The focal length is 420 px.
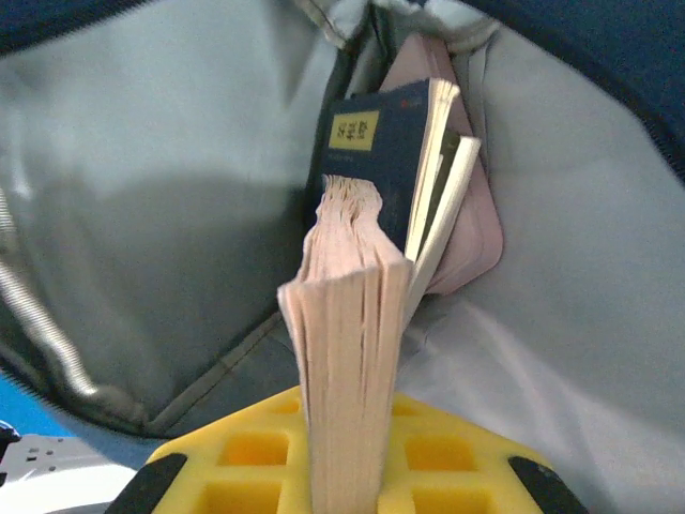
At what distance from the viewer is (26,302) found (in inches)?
6.39

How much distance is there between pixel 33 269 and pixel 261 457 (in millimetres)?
152

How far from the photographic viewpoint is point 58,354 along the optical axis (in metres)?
0.170

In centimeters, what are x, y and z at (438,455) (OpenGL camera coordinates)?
(1.6, -3.3, -6.9)

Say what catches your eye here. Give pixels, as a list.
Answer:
- navy book (369, 172)

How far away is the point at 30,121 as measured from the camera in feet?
0.581

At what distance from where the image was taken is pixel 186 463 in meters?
0.061

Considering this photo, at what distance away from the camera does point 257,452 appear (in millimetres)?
70

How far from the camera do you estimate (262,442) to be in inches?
2.78

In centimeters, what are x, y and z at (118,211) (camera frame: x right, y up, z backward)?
(-11.6, 2.3, -21.9)

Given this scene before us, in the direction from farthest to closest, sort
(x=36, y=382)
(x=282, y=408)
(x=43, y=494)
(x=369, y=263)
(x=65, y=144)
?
1. (x=43, y=494)
2. (x=65, y=144)
3. (x=36, y=382)
4. (x=282, y=408)
5. (x=369, y=263)

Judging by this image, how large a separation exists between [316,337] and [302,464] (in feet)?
0.076

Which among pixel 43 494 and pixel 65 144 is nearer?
pixel 65 144

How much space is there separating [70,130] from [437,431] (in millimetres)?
209

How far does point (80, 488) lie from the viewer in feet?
1.310

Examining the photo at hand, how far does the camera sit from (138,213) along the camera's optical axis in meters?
0.231

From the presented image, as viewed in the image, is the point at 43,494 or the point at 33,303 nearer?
the point at 33,303

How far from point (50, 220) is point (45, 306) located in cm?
3.9
